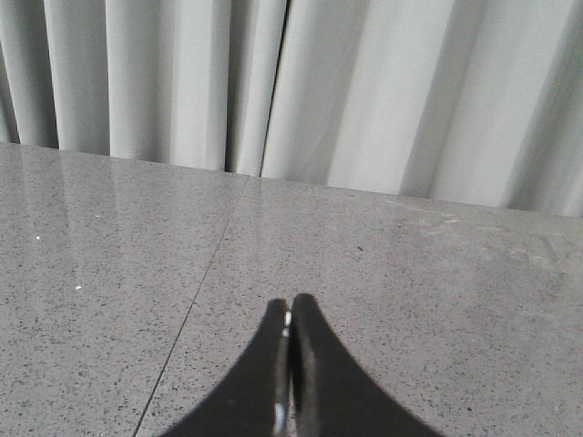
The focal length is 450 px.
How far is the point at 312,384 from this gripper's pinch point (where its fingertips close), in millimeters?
42

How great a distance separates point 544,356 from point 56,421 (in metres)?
0.403

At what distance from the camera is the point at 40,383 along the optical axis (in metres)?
0.324

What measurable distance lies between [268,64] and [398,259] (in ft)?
1.092

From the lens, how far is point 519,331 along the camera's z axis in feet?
1.445

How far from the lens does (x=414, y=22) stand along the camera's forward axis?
632 millimetres

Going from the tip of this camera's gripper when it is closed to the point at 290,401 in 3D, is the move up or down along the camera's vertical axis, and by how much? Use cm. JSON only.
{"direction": "down", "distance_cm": 7.3}

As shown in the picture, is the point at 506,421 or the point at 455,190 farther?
the point at 455,190

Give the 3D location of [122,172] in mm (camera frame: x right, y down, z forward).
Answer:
(-250, -53, 679)

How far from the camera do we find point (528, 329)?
1.465 ft

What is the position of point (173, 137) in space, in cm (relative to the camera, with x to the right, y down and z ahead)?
(-18.7, -11.3, 72.9)

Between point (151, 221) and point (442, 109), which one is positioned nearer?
point (151, 221)

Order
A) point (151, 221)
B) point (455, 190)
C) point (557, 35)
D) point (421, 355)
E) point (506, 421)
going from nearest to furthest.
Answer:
point (506, 421) → point (421, 355) → point (151, 221) → point (557, 35) → point (455, 190)

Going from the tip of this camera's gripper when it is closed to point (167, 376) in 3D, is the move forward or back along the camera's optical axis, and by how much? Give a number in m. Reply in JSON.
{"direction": "forward", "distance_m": 0.226}

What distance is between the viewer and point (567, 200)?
0.727m

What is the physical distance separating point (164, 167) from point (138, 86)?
0.128m

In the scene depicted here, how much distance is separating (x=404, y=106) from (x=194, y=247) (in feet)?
1.252

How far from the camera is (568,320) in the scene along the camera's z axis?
0.467m

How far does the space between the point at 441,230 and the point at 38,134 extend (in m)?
0.652

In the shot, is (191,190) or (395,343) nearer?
(395,343)

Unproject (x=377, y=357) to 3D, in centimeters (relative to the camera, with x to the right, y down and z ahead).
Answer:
(7.6, 12.8, 38.6)

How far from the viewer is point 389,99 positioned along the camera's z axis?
2.245 ft

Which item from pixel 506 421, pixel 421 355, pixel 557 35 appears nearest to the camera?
pixel 506 421

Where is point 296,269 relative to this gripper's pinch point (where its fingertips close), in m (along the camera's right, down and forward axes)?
(0.006, 0.037, 0.378)

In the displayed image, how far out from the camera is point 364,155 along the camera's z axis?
2.400 feet

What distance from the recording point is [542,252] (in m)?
0.601

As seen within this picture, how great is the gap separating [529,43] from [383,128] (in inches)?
9.00
